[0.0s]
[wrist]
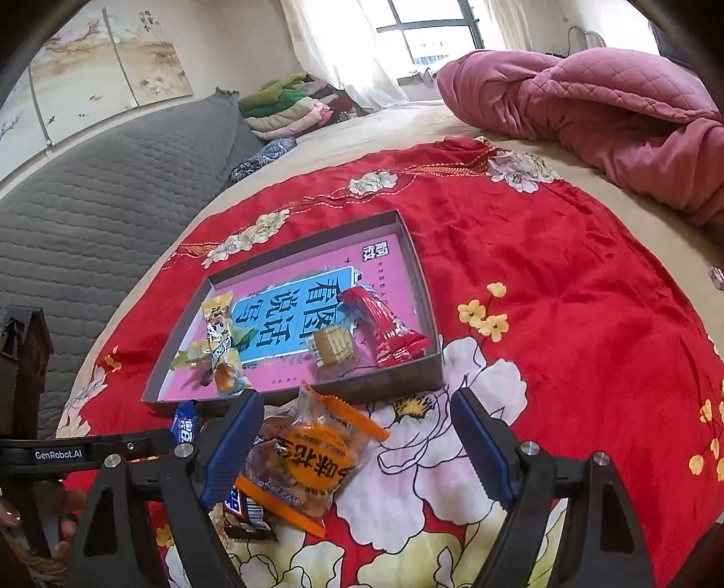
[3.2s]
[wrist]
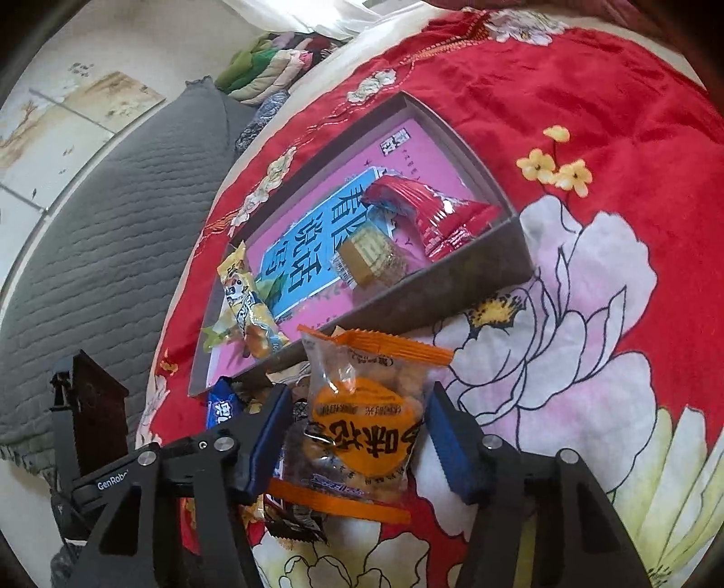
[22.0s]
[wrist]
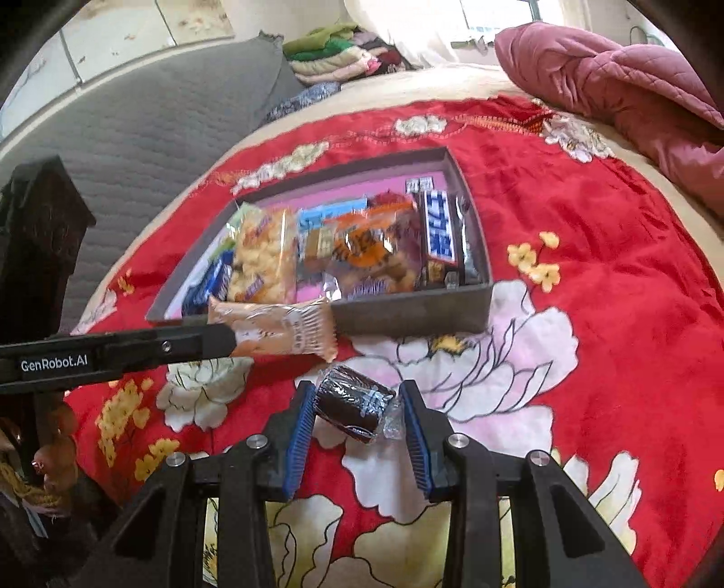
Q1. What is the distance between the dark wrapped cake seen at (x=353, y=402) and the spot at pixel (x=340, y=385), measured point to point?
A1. ~0.9 cm

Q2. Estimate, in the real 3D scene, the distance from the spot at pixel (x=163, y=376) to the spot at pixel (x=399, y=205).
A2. ~24.9 cm

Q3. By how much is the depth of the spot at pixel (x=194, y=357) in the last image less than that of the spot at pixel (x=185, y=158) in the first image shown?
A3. 77.2 cm

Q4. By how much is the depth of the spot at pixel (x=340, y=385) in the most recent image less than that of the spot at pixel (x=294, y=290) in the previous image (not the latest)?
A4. 11.4 cm

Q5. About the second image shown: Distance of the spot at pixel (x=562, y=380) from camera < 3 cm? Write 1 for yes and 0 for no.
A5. 0

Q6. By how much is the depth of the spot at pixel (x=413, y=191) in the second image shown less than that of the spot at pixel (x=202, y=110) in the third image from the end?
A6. 89.6 cm

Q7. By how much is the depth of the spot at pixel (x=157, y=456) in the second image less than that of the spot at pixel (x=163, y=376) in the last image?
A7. 14.4 cm

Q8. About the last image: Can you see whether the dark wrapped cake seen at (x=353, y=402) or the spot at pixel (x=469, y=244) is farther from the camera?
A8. the spot at pixel (x=469, y=244)

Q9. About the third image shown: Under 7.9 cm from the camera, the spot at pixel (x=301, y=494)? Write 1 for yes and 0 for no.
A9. 0

